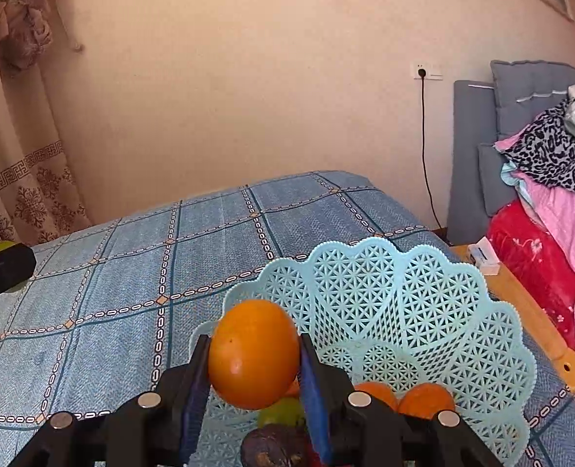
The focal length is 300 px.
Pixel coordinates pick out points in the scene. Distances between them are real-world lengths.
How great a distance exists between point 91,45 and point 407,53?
1.257 m

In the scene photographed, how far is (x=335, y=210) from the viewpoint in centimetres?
40.0

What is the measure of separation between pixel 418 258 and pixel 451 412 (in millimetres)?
162

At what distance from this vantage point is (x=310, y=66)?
1033 mm

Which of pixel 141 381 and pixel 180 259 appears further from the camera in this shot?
pixel 180 259

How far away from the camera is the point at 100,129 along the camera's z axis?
948mm

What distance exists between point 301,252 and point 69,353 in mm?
282

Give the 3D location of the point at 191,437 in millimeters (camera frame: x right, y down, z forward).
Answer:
(-25, 56, 65)

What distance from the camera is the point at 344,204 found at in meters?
0.413

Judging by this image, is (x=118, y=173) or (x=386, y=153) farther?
(x=386, y=153)

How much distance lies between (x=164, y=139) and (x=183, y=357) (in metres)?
1.006

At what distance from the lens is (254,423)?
6.62 inches

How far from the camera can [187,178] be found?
113.1 centimetres

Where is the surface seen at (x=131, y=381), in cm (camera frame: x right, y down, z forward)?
(-13.3, 12.6, 21.1)

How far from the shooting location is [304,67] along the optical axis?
1.032 m

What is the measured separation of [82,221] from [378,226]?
1.144 meters

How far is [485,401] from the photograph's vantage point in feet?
0.428

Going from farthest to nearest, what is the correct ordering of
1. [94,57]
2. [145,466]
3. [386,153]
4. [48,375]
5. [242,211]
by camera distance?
[386,153] → [94,57] → [242,211] → [48,375] → [145,466]

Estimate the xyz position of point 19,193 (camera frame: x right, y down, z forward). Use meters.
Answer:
(-0.770, -0.145, 0.614)

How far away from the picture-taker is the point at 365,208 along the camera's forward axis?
0.400 m

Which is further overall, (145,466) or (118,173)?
(118,173)

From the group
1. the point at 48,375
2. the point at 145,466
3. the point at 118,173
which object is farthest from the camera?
the point at 118,173

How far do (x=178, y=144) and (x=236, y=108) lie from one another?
258 millimetres
